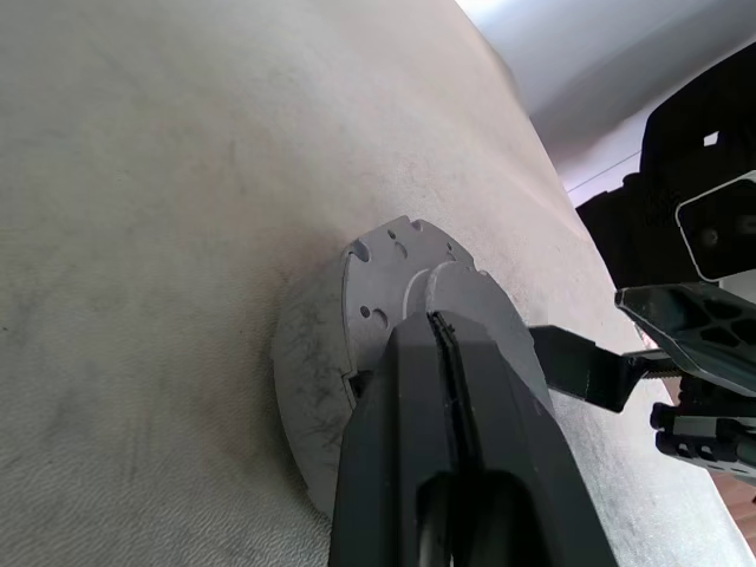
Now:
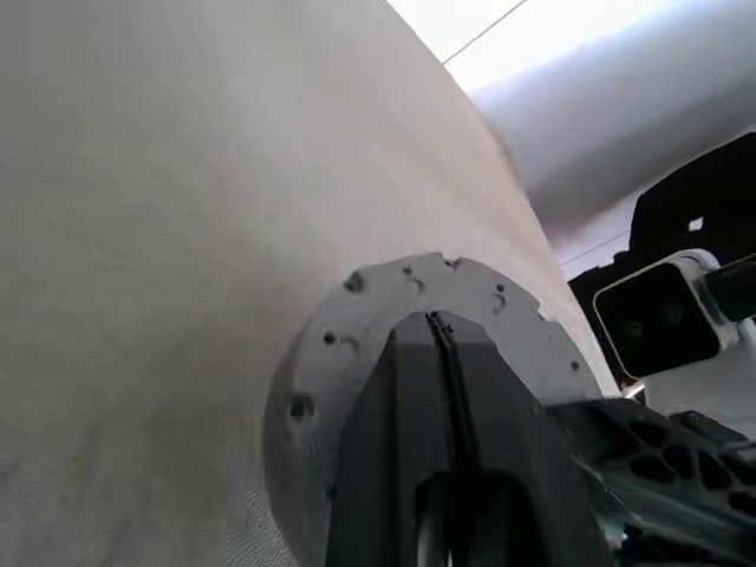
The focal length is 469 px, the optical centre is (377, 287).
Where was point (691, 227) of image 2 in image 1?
[706, 142]
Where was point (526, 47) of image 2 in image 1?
out of view
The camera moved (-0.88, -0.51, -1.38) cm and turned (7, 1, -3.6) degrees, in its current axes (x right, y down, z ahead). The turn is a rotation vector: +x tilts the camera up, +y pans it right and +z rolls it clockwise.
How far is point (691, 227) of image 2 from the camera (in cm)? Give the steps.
In image 1: (706, 142)
Lens distortion: small
With the camera's turn undone = (706, 142) rotated by (-7, -1, 3.6) degrees = (692, 224)
Disparity in y = 224 - 227 = -3 px, too small to triangulate
Depth by eye ≈ 78.1 cm
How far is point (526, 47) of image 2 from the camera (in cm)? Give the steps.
In image 1: out of view, so can't triangulate
Depth by eye ≈ 61.2 cm
